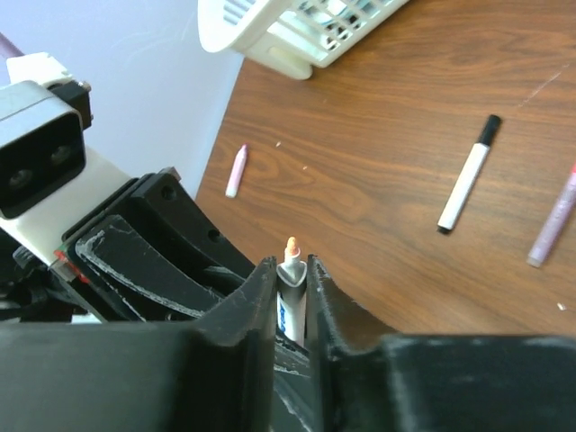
which way to nudge the arm for the white pen at (471, 170), left or right

right

What is the Euclidean distance from the gripper fingertips to the lilac pen at (538, 258) (cm)? Round it.

24 cm

Forward gap along the gripper's axis between gripper tips and the white pen at (471, 170) (cm)? Round it.

18 cm

